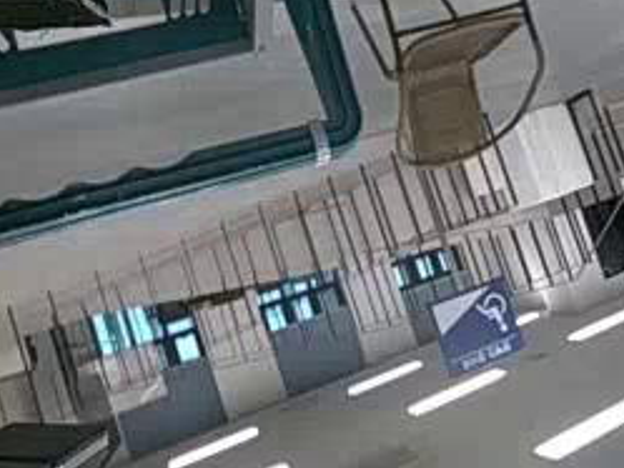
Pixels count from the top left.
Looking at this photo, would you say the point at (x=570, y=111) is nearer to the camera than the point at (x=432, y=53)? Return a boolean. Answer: false
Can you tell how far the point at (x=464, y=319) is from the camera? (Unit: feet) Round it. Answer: 13
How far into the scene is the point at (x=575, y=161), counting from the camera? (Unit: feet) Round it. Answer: 18
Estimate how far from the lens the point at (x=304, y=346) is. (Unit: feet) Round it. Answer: 27
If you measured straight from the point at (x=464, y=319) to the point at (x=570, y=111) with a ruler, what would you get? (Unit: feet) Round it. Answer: 10
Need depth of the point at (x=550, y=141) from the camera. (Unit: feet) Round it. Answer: 18
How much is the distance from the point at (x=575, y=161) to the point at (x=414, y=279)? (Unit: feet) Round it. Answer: 11
